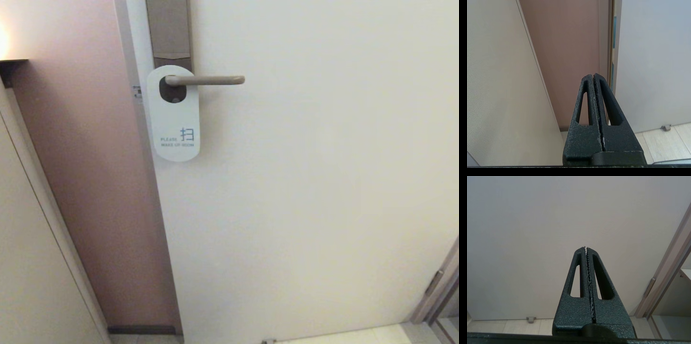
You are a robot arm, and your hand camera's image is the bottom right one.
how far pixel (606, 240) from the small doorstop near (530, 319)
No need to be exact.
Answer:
About 58 centimetres apart.
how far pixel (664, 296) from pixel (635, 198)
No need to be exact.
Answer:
About 56 centimetres apart.
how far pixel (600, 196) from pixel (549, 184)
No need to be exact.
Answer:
About 16 centimetres apart.
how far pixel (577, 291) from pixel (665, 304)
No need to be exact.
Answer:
About 51 centimetres apart.
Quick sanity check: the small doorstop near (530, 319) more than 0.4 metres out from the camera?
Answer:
yes
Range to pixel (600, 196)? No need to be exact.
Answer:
Around 48 centimetres.
